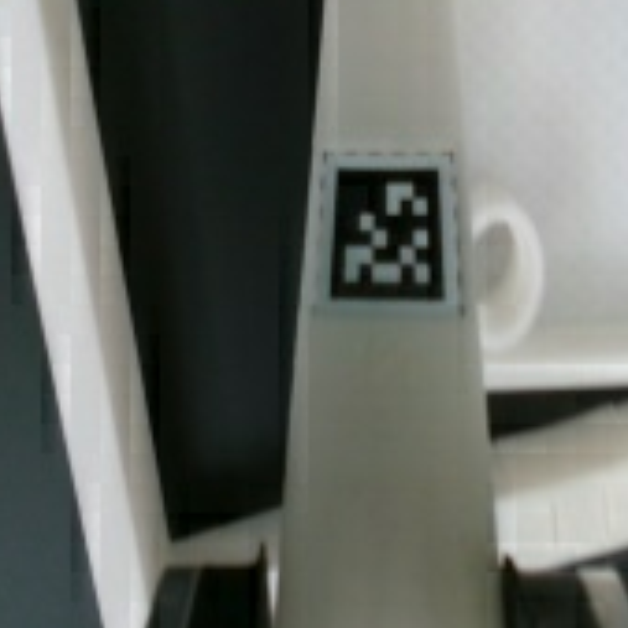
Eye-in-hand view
How far off is the white bar at (x=72, y=299) from the spot at pixel (x=603, y=161)? Measure in centimetres. Leave out the unit. Not visible? Then just say "missing".

21.5

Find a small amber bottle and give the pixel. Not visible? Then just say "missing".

missing

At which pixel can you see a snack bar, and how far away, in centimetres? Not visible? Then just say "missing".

missing

